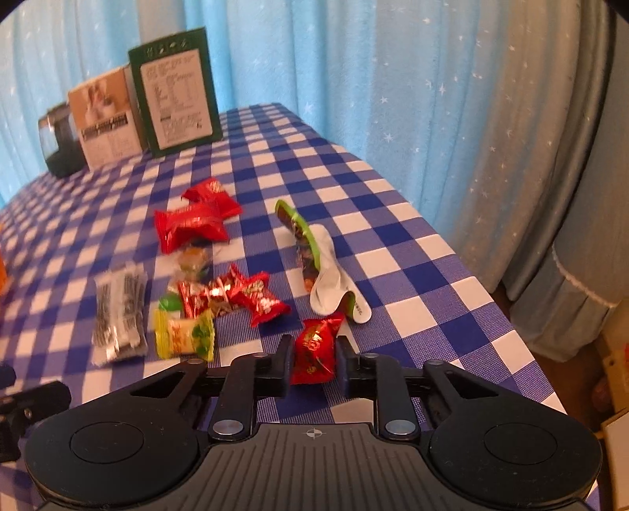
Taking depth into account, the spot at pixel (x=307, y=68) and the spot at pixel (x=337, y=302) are 28.3 inches apart.
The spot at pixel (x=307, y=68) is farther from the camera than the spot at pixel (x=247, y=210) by 13.6 inches.
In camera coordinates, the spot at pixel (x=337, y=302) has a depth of 6.7 inches.
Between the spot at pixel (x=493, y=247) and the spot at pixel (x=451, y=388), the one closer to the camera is the spot at pixel (x=451, y=388).
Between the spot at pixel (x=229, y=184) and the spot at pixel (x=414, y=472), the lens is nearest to the spot at pixel (x=414, y=472).
